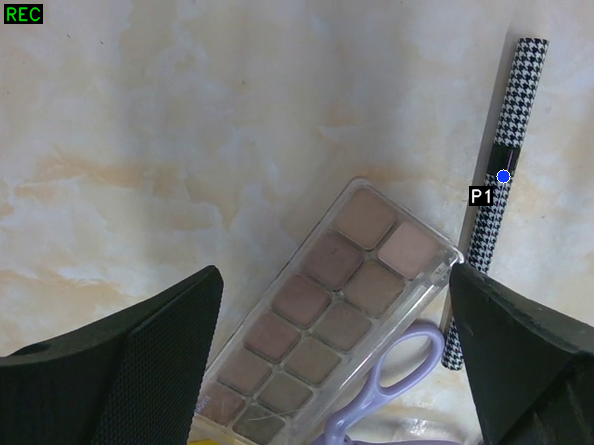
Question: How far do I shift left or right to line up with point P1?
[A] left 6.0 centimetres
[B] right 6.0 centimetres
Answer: [B] right 6.0 centimetres

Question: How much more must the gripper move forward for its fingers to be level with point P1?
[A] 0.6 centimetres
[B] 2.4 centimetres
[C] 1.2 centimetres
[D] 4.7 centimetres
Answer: [B] 2.4 centimetres

